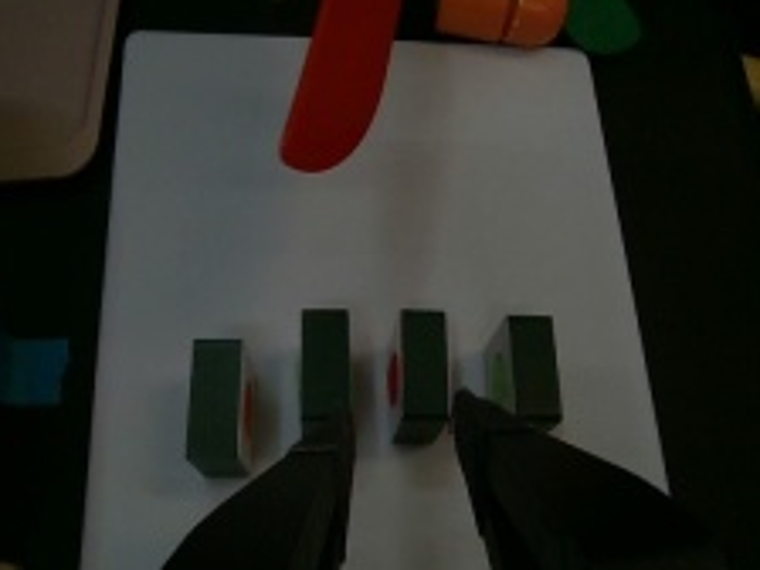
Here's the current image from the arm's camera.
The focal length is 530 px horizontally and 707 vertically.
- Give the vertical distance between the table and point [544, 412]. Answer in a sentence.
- Its height is 3.6 cm.
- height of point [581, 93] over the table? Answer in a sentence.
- It's 0.0 cm up.
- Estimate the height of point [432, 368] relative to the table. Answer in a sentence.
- It's 3.7 cm up.
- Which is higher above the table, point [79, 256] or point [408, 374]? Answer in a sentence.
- It's point [408, 374].
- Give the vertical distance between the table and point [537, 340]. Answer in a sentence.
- Its height is 3.7 cm.
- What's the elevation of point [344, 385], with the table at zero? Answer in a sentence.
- Its height is 3.6 cm.
